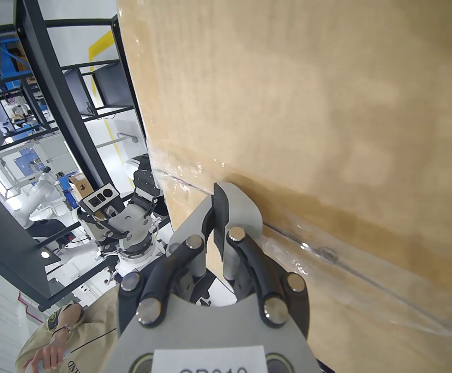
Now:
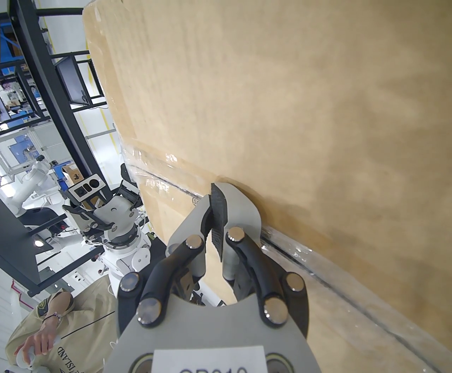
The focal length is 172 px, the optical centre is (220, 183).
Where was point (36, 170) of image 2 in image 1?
[43, 182]
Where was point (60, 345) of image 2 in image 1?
[70, 359]
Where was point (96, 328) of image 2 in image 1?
[108, 341]
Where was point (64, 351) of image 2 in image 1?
[75, 365]
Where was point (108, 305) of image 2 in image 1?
hidden
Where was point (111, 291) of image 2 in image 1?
hidden
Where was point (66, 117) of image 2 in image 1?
[77, 127]
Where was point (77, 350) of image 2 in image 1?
[89, 364]
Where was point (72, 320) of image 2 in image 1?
[82, 333]
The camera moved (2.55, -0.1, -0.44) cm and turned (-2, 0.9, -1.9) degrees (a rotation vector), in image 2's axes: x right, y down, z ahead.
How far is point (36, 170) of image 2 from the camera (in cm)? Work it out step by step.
Same point in image 1: (43, 182)
Lens distortion: too large to triangulate
Estimated depth ≈ 105.8 cm
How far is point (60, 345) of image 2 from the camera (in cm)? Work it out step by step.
Same point in image 1: (70, 359)
Lens distortion: too large to triangulate
Estimated depth ≈ 55.7 cm
